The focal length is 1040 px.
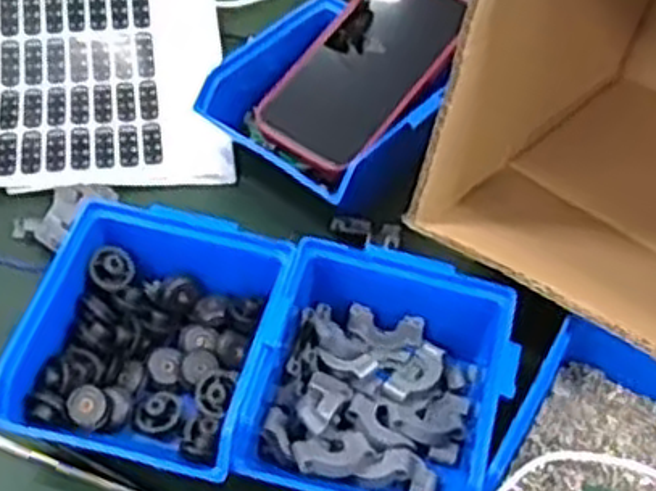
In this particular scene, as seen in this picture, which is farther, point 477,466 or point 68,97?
point 68,97

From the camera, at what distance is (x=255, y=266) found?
0.58 m

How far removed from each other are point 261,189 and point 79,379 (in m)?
0.19

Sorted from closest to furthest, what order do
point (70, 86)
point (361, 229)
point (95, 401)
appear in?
point (95, 401), point (361, 229), point (70, 86)

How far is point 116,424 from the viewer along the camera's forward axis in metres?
0.53

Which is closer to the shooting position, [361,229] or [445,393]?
[445,393]

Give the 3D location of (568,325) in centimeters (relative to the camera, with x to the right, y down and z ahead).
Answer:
(12.2, 4.1, 52.8)

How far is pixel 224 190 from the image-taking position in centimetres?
65.9

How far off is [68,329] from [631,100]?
424mm

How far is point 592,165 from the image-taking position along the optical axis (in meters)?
0.68

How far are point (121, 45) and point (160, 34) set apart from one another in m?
0.03

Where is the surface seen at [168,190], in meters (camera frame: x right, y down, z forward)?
(-0.100, -0.034, 0.650)

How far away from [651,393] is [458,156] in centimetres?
15.9

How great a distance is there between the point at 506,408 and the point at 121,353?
20.2cm

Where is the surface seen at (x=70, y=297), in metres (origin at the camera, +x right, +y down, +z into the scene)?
(-0.135, 0.027, 0.548)

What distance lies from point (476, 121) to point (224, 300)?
16.6cm

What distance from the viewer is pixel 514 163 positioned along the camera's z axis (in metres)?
0.65

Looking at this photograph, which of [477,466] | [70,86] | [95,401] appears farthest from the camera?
[70,86]

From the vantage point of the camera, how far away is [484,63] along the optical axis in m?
0.52

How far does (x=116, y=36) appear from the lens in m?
0.74

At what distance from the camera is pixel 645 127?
28.41 inches

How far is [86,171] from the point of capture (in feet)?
2.14
